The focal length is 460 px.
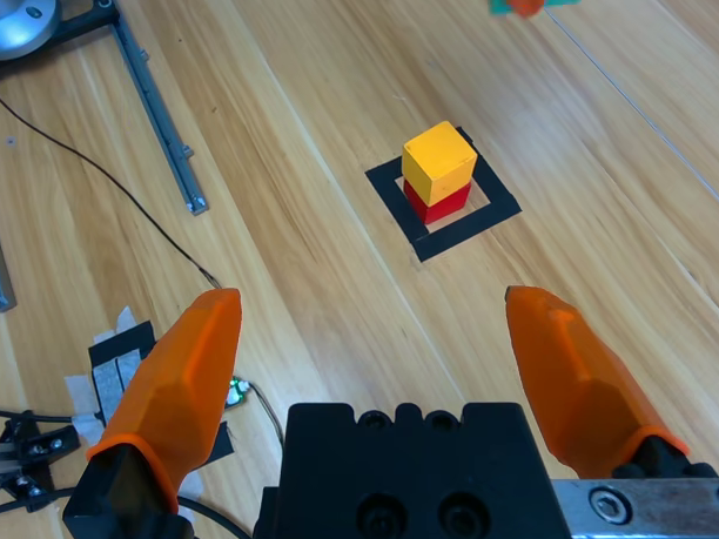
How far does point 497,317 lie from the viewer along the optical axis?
0.377 metres

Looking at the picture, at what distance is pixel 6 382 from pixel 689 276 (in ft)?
1.885

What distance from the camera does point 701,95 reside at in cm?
43.6

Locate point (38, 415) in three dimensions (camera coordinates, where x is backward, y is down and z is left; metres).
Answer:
(-0.366, 0.118, 0.261)

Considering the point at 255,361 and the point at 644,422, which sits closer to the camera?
the point at 644,422

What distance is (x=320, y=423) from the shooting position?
79 mm

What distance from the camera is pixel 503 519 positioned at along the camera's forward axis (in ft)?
0.209

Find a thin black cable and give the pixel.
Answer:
(125, 191)

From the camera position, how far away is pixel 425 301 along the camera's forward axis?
38.4 centimetres

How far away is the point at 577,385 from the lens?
10.3cm

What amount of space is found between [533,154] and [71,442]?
46.2 cm

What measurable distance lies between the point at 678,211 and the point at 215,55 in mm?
470

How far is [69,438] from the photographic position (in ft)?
1.161

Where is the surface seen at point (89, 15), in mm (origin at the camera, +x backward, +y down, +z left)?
(-476, -264, 281)

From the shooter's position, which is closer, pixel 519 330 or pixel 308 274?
pixel 519 330

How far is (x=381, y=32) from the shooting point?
1.585 feet

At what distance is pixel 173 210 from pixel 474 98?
30.6 cm

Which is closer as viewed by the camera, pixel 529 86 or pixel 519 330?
pixel 519 330
